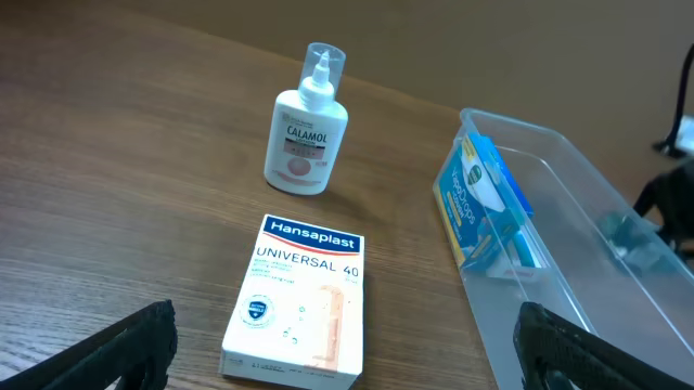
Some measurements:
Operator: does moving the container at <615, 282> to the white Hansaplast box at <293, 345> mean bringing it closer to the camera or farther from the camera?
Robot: closer
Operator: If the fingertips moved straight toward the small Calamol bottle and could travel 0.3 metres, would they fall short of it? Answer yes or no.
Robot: no
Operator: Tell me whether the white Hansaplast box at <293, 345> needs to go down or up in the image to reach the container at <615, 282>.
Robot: up
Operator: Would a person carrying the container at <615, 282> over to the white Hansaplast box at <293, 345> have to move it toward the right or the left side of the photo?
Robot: left
